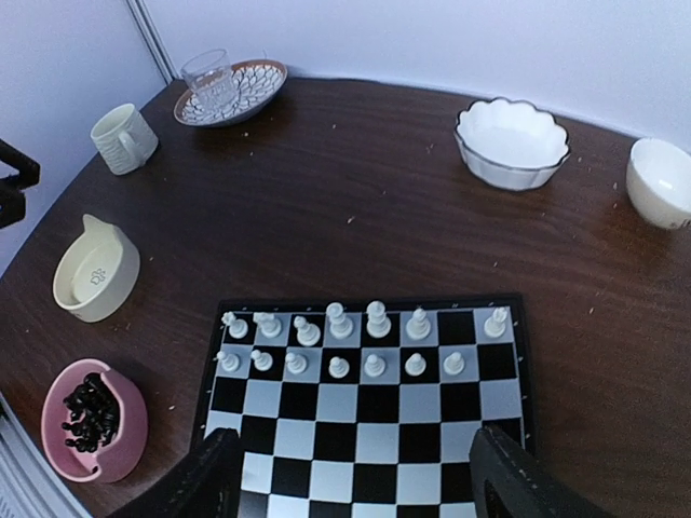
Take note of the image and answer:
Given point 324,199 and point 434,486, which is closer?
point 434,486

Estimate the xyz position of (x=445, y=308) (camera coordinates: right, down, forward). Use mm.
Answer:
(81, 44, 304)

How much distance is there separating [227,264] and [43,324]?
307mm

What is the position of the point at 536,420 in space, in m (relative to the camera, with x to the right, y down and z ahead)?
(0.142, 0.126, 0.237)

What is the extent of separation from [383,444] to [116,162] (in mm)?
568

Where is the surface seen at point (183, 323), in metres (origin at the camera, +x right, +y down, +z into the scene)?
(-0.176, 0.070, 0.353)

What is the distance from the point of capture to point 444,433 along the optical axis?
9.66 inches

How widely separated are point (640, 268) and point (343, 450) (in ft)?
1.134

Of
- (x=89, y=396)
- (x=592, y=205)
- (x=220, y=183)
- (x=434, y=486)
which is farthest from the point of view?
(x=220, y=183)

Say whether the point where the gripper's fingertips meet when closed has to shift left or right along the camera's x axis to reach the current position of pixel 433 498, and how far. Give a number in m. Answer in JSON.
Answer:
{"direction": "right", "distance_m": 0.058}

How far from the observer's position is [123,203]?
0.489 meters

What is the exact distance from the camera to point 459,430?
0.804ft

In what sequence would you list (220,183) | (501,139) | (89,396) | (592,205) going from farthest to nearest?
(220,183)
(501,139)
(592,205)
(89,396)

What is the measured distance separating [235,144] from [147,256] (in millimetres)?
213

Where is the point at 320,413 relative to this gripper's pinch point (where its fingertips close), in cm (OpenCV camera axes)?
(-2.6, 6.9, 17.7)

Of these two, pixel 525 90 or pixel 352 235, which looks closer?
pixel 352 235

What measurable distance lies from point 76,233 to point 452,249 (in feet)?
1.817

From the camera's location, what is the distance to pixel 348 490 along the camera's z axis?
0.231m

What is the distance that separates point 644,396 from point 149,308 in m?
0.511

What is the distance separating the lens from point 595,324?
11.20 inches

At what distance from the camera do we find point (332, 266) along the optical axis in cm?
36.6

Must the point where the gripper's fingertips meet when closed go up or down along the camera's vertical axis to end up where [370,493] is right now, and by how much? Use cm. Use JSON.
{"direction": "down", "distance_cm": 11.8}

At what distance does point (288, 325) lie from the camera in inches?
12.47

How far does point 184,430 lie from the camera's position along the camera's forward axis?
0.943 feet

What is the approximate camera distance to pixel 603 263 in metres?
0.317

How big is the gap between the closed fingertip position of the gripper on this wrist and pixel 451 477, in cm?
18.4

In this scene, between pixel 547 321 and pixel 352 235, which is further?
pixel 352 235
